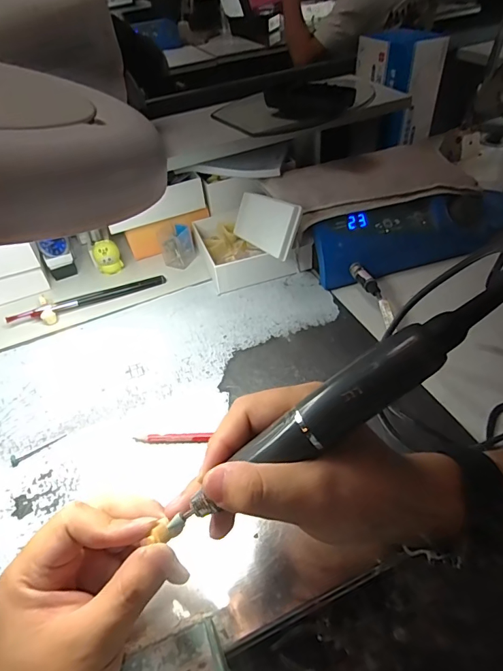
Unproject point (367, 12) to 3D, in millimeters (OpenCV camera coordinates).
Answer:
(347, -964, 1251)

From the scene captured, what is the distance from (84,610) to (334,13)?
63.05 inches

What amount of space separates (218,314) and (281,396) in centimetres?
27.1

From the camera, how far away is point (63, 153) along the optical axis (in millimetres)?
192

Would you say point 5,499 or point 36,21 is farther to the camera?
point 36,21

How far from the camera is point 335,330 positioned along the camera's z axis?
1.488 feet

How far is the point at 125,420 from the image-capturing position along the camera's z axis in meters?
0.394

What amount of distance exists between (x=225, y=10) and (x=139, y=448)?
1.984 metres

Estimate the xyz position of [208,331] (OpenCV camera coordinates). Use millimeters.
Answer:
(-48, -5, 472)

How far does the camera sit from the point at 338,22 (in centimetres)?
128.3

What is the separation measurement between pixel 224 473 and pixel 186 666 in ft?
0.472

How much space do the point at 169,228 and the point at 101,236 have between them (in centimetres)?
9.7

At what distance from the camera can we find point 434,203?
19.94 inches

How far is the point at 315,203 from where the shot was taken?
49.2 cm

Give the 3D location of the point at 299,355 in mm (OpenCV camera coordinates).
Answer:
(49, 21, 432)

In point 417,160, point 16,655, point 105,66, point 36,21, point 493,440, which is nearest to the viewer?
point 16,655

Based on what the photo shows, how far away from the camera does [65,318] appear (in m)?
0.517

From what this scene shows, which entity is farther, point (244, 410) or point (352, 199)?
point (352, 199)

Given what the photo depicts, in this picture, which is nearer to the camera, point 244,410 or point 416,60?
point 244,410

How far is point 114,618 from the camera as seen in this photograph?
0.660 ft

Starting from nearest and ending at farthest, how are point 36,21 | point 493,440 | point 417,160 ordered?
1. point 493,440
2. point 36,21
3. point 417,160

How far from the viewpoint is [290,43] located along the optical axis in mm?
1374
